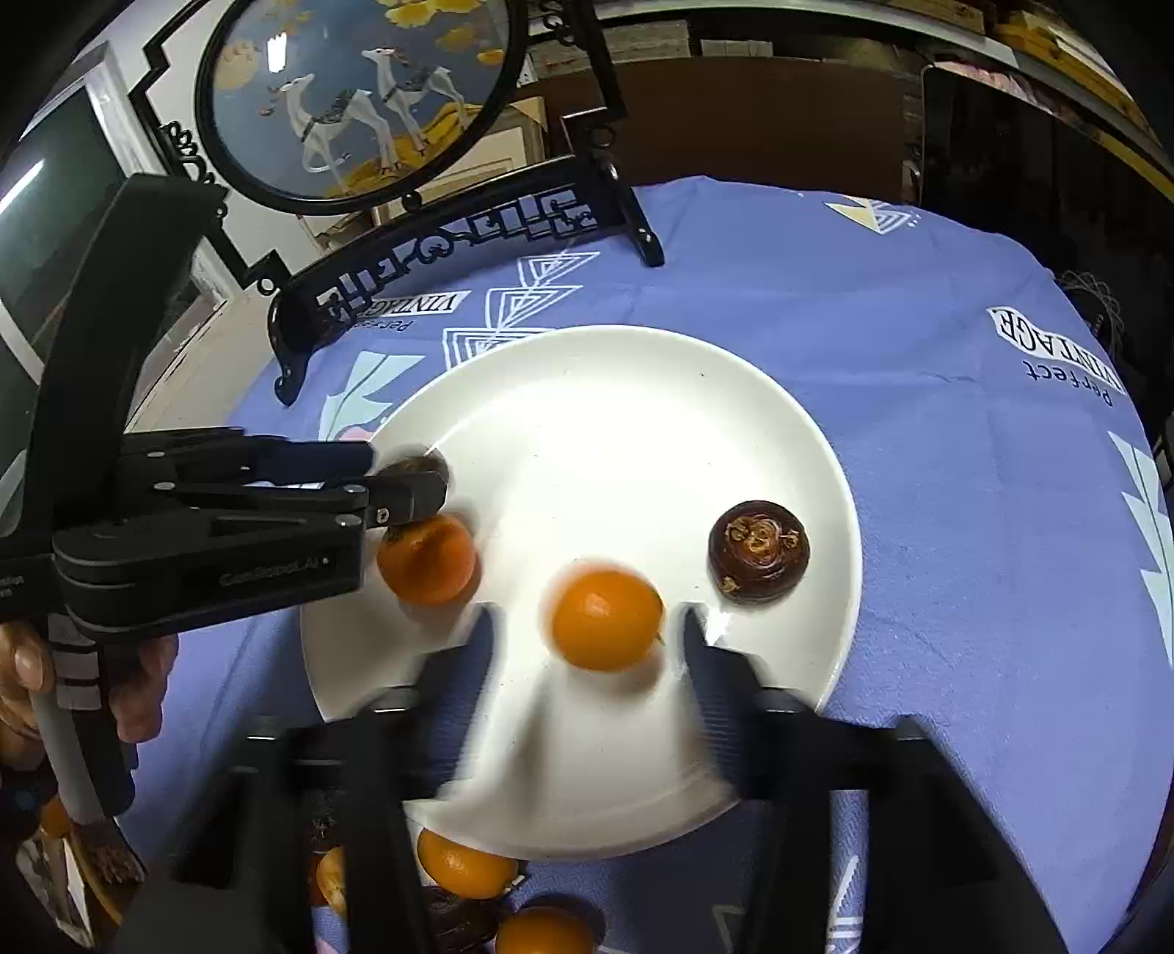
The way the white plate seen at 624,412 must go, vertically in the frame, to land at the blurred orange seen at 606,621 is down.
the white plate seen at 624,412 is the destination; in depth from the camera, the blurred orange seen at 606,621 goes farther
